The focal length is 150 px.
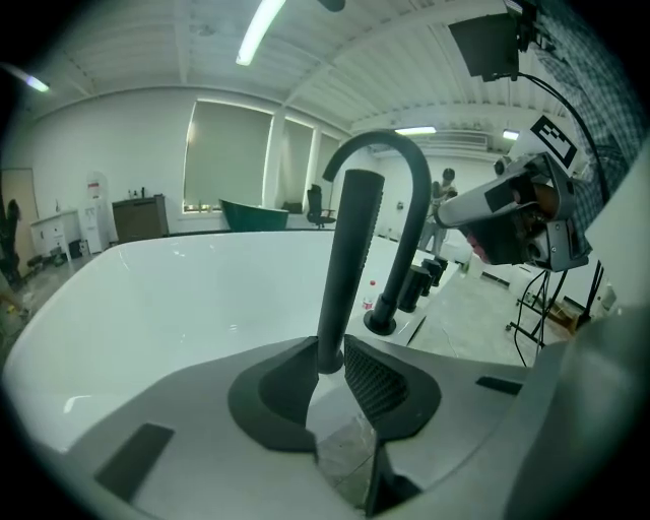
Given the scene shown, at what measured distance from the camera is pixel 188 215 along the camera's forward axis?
222.3cm

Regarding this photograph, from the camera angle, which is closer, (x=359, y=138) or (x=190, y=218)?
(x=359, y=138)

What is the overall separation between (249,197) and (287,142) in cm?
152.1

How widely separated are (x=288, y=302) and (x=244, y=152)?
329.8 centimetres

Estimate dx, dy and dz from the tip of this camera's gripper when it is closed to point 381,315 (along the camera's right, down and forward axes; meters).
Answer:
(0.077, 0.038, 0.123)

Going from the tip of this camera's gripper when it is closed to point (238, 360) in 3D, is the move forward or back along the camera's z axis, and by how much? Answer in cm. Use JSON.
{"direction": "back", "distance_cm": 3.2}

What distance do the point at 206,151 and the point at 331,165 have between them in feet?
11.27

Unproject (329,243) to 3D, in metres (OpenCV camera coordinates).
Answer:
(0.006, -0.097, 0.965)

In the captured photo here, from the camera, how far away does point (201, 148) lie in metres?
1.99

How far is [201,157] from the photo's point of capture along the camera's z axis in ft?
6.77

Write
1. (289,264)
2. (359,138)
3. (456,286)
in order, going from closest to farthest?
(359,138) < (289,264) < (456,286)

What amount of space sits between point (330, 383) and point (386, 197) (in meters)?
5.08

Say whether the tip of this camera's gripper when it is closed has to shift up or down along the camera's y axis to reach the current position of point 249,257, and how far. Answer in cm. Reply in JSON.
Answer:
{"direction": "up", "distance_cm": 5.9}

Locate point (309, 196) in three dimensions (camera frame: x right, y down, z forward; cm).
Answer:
(-43.6, -140.0, 330.6)

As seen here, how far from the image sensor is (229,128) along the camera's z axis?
6.988ft

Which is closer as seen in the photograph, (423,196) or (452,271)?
(423,196)

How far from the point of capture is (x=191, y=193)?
7.208ft

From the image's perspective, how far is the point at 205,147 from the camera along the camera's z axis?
203.1cm

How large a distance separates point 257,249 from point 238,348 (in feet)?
1.56

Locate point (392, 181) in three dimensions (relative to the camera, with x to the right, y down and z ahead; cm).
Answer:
(192.6, -234.0, 417.0)

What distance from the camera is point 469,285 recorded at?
1979 millimetres

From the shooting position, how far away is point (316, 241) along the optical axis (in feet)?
2.95

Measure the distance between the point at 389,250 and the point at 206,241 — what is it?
104.6 cm

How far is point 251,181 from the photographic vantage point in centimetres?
285.7

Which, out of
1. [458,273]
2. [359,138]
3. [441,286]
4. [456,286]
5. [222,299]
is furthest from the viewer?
[458,273]

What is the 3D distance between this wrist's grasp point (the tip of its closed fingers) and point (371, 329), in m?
0.15

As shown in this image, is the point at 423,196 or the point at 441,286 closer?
the point at 423,196
